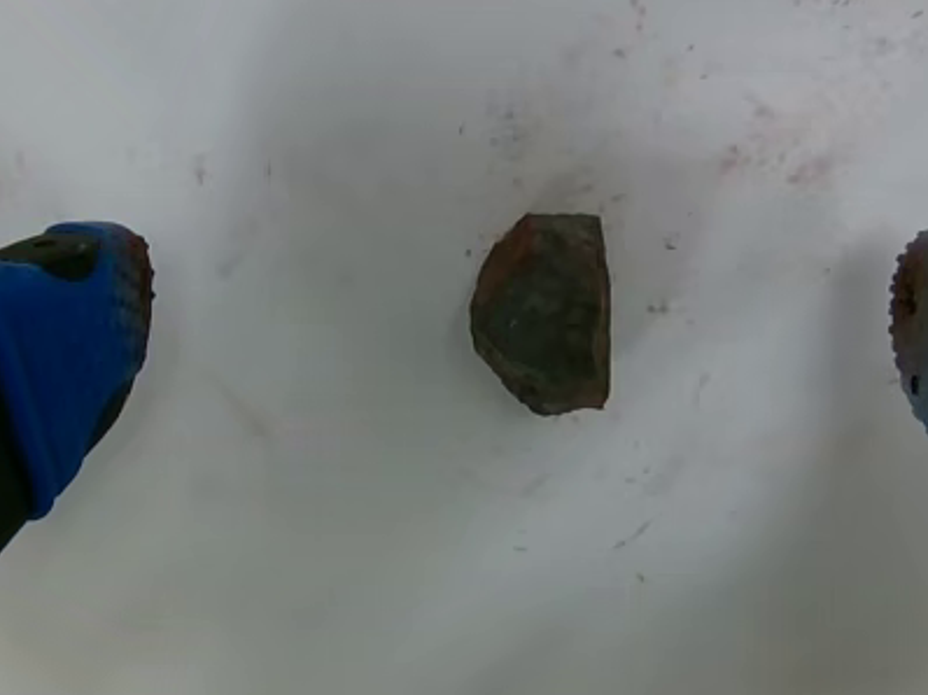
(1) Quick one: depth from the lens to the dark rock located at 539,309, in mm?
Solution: 115 millimeters
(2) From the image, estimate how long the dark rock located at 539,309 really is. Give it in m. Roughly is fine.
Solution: 0.03 meters
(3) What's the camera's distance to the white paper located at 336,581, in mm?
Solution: 156 millimeters
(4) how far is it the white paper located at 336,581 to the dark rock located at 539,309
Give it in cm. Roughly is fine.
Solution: 7 centimeters
